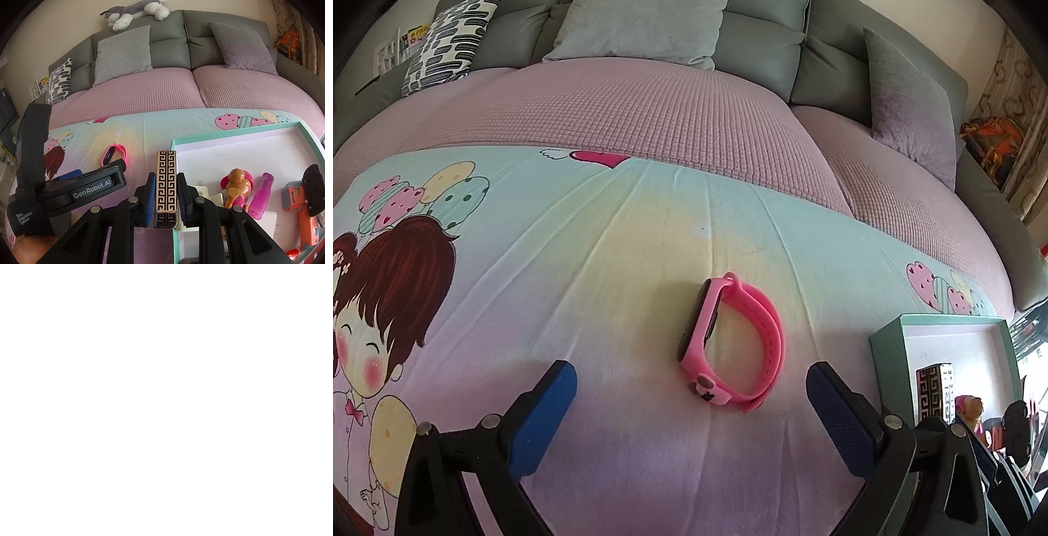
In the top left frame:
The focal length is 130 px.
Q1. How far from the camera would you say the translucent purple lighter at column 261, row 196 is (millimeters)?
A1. 98 millimeters

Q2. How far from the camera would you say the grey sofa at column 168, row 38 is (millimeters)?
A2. 644 millimeters

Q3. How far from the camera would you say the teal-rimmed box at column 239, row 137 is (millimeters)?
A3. 179 millimeters

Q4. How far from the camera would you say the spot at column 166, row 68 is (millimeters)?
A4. 652 millimeters

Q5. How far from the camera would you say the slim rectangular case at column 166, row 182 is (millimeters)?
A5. 111 millimeters

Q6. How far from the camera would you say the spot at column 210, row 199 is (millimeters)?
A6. 115 millimeters

